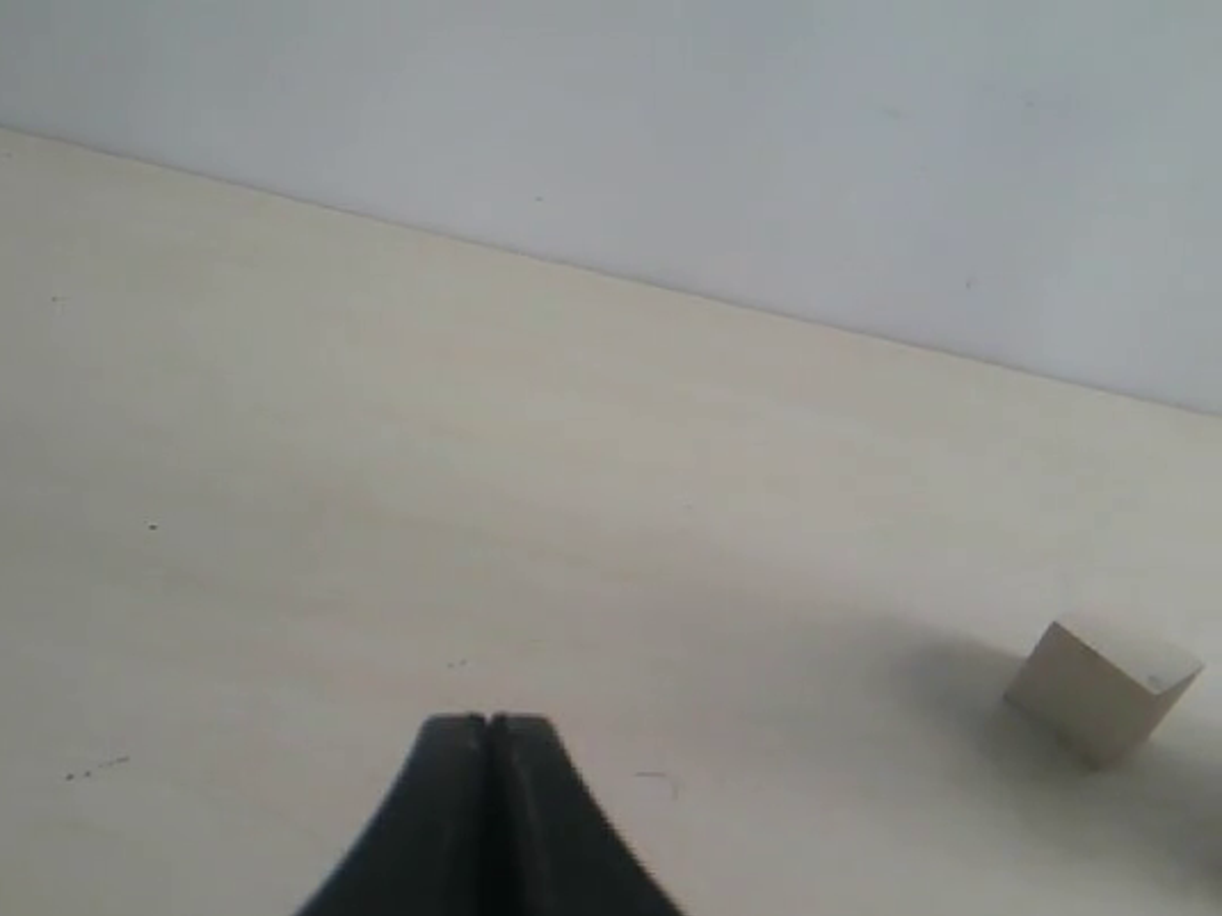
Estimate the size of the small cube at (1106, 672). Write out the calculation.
Physical size ≈ 4.5 cm
Opposite edges: (1060, 734), (1137, 632)
Apparent size = sqrt((1137 - 1060)^2 + (734 - 632)^2) = 128 px
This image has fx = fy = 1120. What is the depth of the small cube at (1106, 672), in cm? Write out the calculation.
Distance = focal length * physical size / apparent size = 1120 * 4.5 / 128 = 39.4 cm
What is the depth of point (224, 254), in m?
0.604
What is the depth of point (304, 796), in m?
0.332
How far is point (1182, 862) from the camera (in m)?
0.373
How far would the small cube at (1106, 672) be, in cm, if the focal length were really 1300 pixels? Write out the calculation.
Distance = focal length * physical size / apparent size = 1300 * 4.5 / 128 = 45.7 cm
